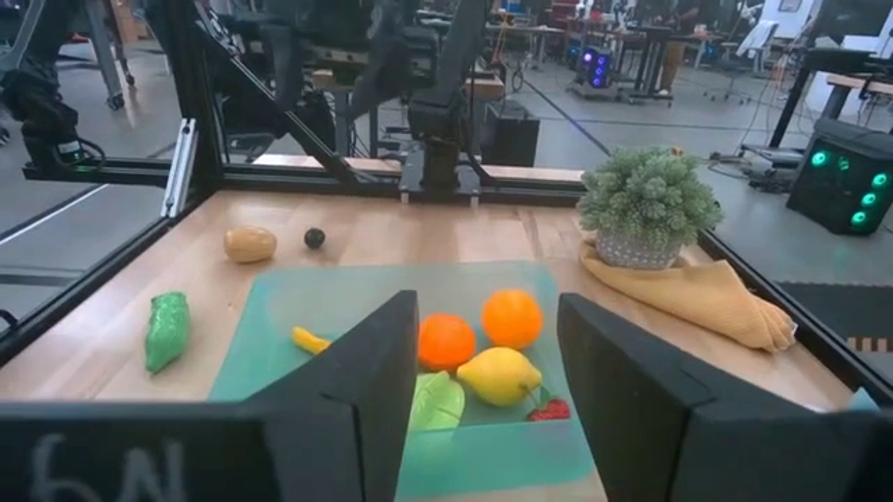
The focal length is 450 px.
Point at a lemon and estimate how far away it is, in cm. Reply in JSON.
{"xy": [500, 374], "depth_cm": 33.5}
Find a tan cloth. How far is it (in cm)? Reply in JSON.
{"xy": [699, 293], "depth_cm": 46.9}
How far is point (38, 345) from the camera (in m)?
0.385
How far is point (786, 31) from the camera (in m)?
4.396
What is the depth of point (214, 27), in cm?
61.2
